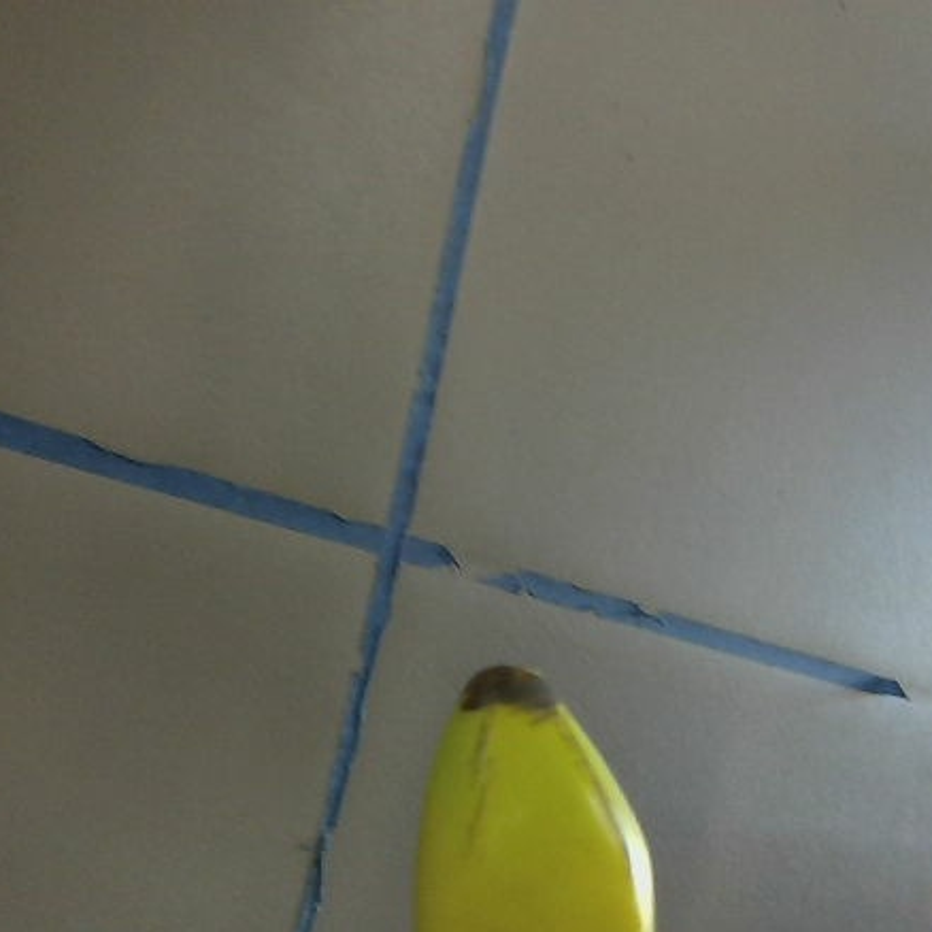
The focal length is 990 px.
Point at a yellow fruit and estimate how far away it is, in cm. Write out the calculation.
Pixel: (535, 930)
Edge pixels: (420, 843), (645, 843)
Size in pixels = 645 − 420 = 225 px
Actual size ≈ 3.4 cm
Depth = focal length × actual size ÷ size in pixels = 990 × 3.4 ÷ 225 = 15.0 cm
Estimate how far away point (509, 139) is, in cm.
38.9
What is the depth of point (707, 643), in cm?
45.3
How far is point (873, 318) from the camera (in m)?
0.514
